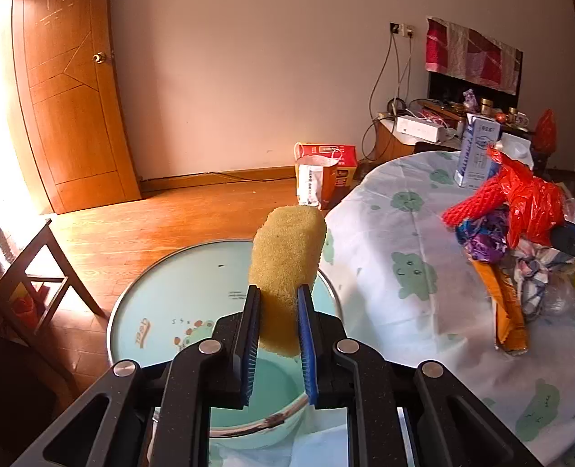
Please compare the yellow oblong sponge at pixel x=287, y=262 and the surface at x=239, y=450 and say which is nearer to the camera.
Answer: The yellow oblong sponge at pixel x=287, y=262
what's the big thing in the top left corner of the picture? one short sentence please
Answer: it's a wooden door with a round metal knob.
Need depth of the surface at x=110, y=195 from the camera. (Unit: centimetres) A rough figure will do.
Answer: 159 cm
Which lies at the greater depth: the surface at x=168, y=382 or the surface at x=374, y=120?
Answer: The surface at x=374, y=120
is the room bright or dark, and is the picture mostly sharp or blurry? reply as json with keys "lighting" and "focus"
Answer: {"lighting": "bright", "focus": "mostly sharp"}
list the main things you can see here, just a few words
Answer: gripper, sponge, basin, table, plastic bags, boxes, door, chair
